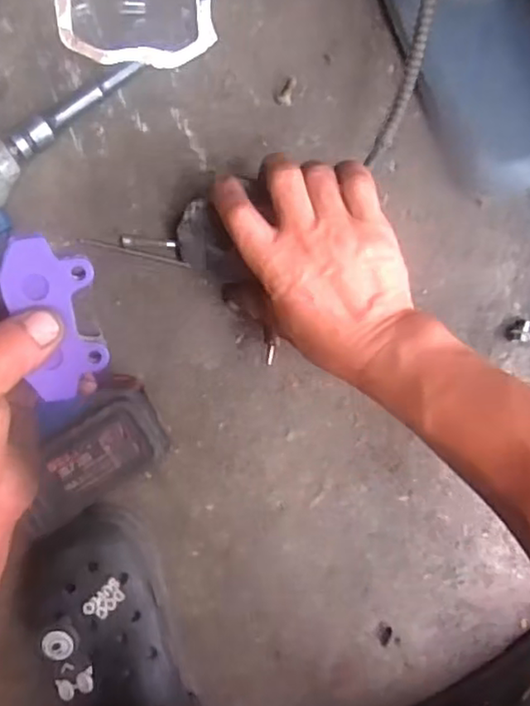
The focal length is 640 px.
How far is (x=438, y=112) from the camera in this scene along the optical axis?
1.555 ft

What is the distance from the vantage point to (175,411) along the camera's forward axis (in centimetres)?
47.1

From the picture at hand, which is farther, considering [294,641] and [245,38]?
[294,641]

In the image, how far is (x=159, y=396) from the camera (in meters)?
0.468

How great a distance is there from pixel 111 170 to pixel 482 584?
0.439 metres

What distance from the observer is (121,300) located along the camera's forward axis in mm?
450

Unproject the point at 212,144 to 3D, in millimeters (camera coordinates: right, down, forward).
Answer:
(-38, -149, 453)

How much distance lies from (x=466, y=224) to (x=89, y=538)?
14.07 inches

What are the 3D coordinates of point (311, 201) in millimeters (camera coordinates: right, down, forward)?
(26, -88, 376)

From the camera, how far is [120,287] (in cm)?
44.9

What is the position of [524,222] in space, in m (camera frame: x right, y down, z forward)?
(0.193, -0.099, 0.507)

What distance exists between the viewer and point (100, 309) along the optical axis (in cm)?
44.5

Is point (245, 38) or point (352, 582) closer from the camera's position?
point (245, 38)

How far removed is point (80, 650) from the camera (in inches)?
16.49

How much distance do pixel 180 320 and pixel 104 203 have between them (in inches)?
3.92

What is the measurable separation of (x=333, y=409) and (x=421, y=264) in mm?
129

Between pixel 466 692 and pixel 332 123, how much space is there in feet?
1.496

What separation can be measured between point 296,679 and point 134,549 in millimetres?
187

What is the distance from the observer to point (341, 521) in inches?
20.08

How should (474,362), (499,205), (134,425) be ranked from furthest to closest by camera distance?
(499,205) → (134,425) → (474,362)

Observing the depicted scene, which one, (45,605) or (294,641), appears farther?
(294,641)

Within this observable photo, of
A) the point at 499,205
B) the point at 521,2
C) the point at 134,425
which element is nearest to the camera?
the point at 134,425

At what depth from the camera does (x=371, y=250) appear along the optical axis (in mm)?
377
